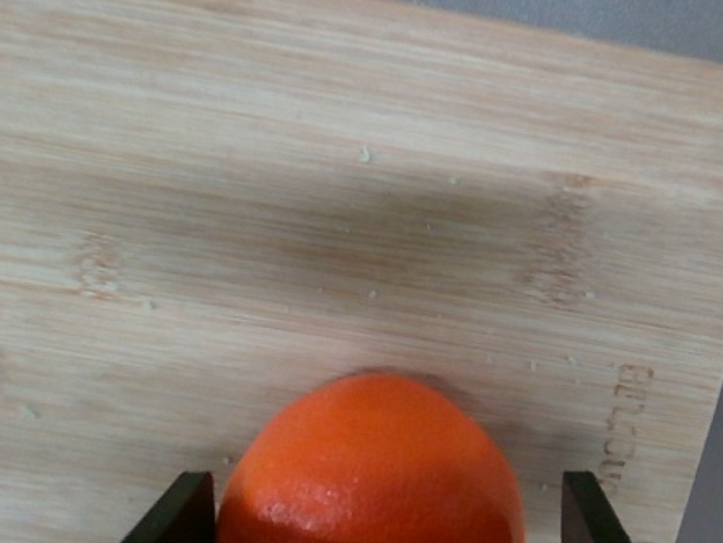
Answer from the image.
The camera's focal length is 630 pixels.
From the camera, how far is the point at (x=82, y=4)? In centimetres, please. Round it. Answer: 17
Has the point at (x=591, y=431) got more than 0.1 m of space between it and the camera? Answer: yep
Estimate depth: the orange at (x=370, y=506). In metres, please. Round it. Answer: 0.13
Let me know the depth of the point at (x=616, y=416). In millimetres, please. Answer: 179
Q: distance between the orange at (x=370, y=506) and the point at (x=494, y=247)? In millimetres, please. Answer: 75
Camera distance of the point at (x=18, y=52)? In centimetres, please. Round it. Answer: 17
